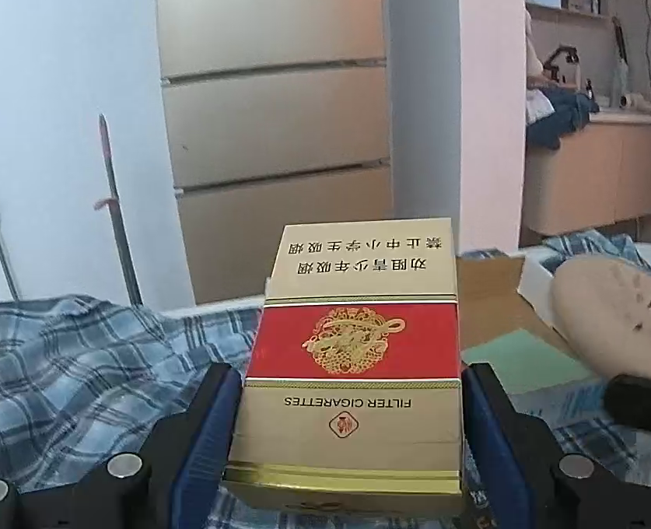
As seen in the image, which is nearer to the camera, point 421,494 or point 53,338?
point 421,494

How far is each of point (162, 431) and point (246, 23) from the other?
103.4cm

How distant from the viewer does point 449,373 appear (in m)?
0.112

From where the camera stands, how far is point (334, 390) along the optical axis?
0.115 meters

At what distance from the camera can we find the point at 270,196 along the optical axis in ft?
3.616

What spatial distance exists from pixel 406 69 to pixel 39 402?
1.514m

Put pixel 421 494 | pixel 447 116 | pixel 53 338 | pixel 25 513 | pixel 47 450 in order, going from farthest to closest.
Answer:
pixel 447 116 > pixel 53 338 > pixel 47 450 > pixel 421 494 > pixel 25 513

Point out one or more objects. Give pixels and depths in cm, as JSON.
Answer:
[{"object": "plaid cloth", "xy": [62, 369], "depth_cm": 31.9}]

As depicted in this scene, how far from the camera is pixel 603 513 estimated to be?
60mm

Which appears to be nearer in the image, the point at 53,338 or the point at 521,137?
the point at 53,338

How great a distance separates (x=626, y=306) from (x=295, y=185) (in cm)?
99.6

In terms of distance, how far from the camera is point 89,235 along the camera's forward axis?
1496mm

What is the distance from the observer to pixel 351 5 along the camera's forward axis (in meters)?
0.996

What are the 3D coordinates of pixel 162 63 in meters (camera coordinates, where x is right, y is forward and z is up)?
(-0.357, 0.929, 0.431)

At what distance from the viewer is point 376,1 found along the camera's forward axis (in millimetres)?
1009

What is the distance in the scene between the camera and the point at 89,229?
4.888ft

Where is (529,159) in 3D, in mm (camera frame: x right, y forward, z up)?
(670, 1449, 346)

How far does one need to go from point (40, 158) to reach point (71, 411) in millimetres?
1396
